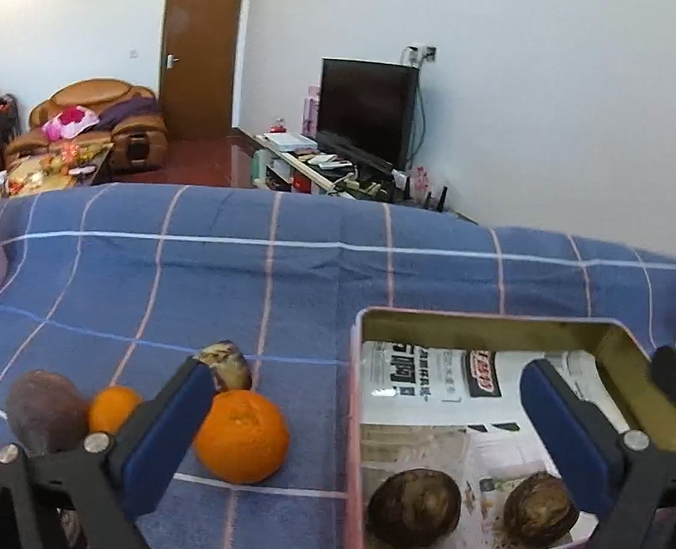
Operator: Tell me the distance from the viewpoint to pixel (316, 94).
A) 3.84 metres
B) 7.10 metres
C) 13.13 metres
D) 2.08 metres
Robot: D) 2.08 metres
Operator: I want the one farther from the camera, pixel (197, 408) or pixel (439, 86).
A) pixel (197, 408)
B) pixel (439, 86)
Robot: B) pixel (439, 86)
Operator: Estimate the camera's range to pixel (343, 129).
A) 1.08 metres
B) 0.65 metres
C) 2.98 metres
D) 1.79 metres
Robot: D) 1.79 metres
Operator: which one is more distant pixel (256, 27) or pixel (492, 289)
A) pixel (492, 289)
B) pixel (256, 27)
Robot: B) pixel (256, 27)
Operator: Compute the depth of pixel (149, 88) in camera coordinates.
A) 1.60 metres
B) 3.04 metres
Robot: B) 3.04 metres
Operator: Say how far pixel (343, 129) is from pixel (439, 86).
A) 1.04 metres
B) 0.58 metres
Robot: B) 0.58 metres
